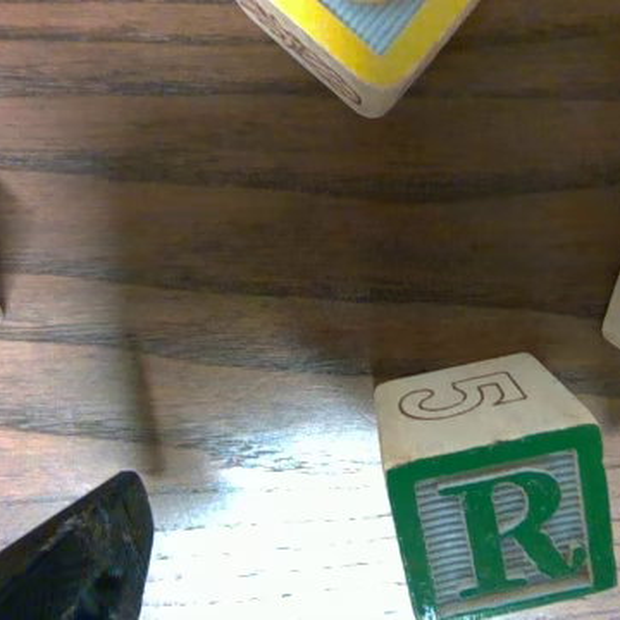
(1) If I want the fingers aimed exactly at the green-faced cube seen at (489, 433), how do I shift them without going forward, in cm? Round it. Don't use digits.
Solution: right two centimetres, up two centimetres
